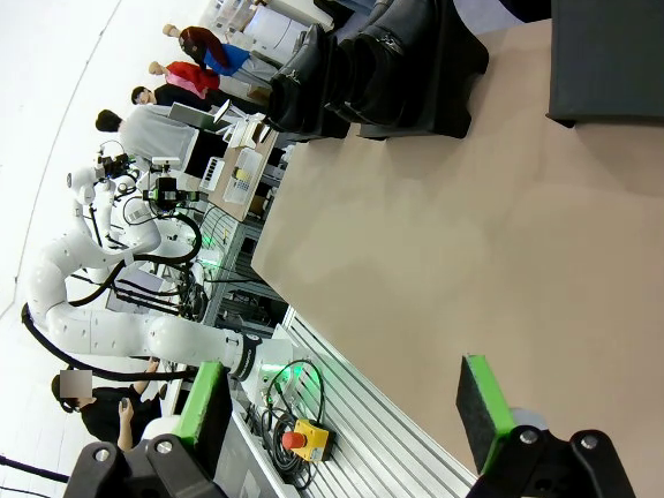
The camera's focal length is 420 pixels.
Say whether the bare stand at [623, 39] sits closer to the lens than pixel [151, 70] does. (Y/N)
Y
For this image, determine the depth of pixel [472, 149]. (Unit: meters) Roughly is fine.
The camera is 0.56 meters from pixel [472, 149].
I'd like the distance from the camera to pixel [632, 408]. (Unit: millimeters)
It's roughly 275 millimeters from the lens.
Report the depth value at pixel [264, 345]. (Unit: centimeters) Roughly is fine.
109 centimeters.
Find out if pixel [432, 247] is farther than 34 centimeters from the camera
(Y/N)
Y
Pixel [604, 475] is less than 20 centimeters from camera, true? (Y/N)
Y
